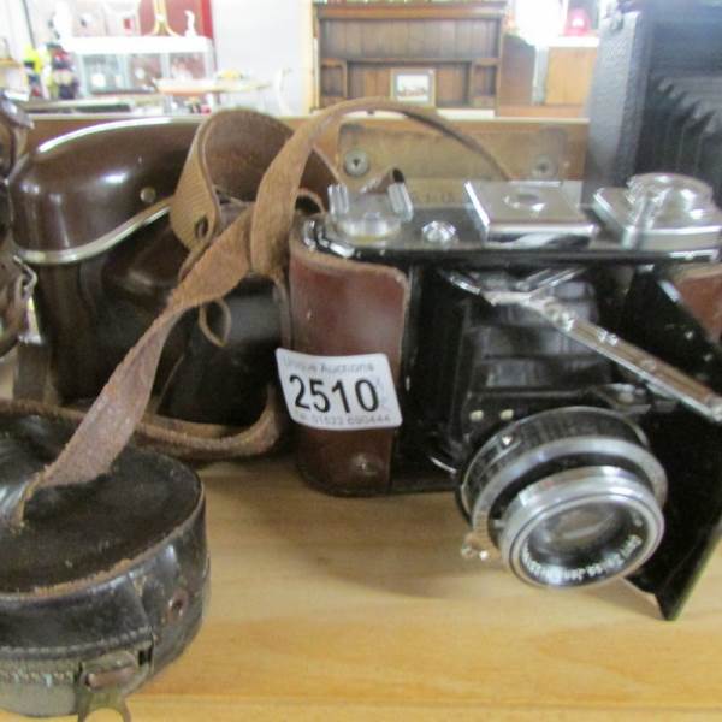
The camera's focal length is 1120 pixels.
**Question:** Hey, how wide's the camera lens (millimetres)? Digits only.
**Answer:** 53

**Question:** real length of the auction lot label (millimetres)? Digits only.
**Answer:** 36

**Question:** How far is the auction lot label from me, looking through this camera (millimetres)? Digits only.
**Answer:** 334

